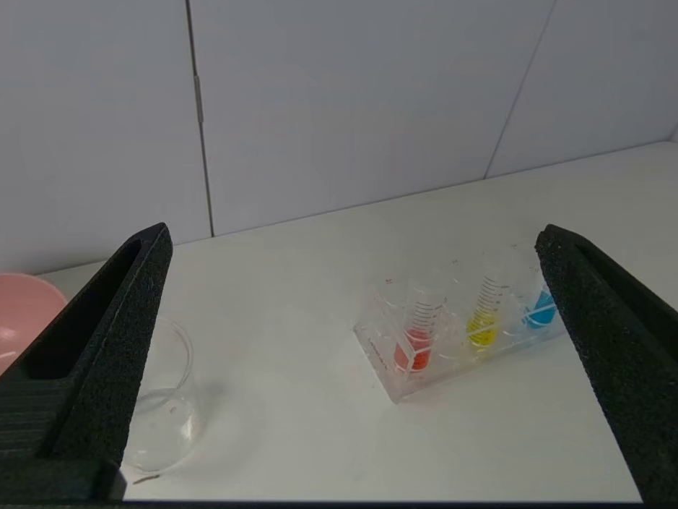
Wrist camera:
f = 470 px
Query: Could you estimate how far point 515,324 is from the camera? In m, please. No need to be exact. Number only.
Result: 0.47
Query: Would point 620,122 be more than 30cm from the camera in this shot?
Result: yes
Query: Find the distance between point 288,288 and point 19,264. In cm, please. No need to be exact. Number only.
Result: 28
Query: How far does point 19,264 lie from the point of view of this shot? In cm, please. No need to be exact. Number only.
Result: 46
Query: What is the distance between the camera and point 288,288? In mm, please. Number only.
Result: 507
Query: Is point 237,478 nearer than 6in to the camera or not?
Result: no
